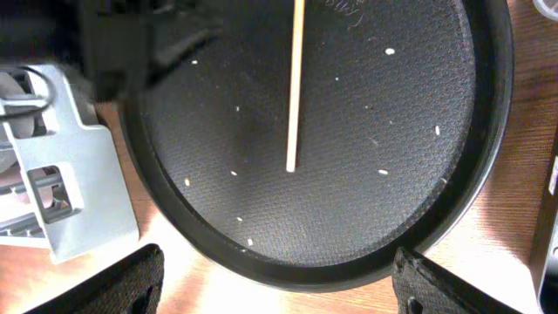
Find the left/right offset of the chopstick at 296,87 relative to the tips of the gripper. 1.6 centimetres right, roughly.
Looking at this photo, what's the depth of the chopstick at 296,87? Close to 24.7 centimetres.
